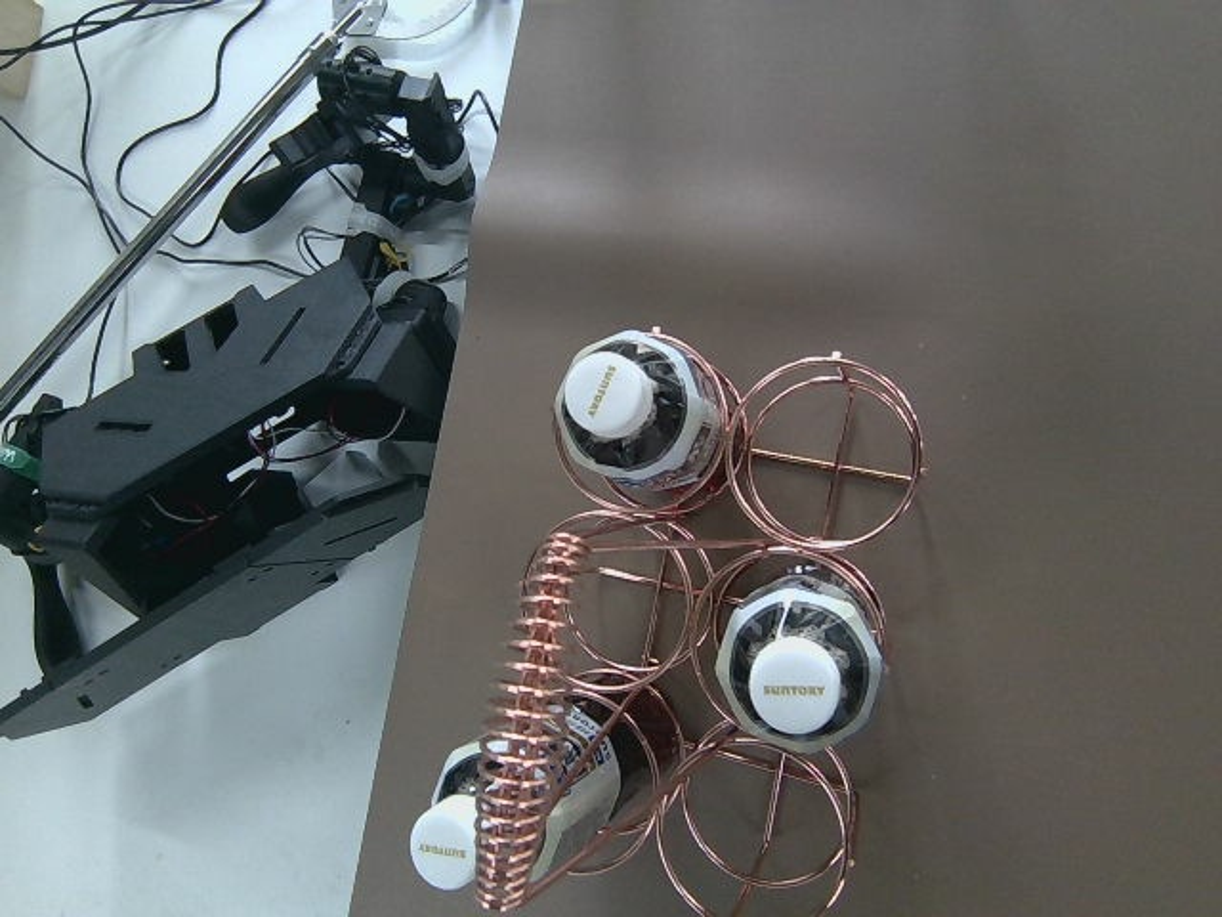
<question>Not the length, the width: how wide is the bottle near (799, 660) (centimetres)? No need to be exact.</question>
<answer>6cm</answer>
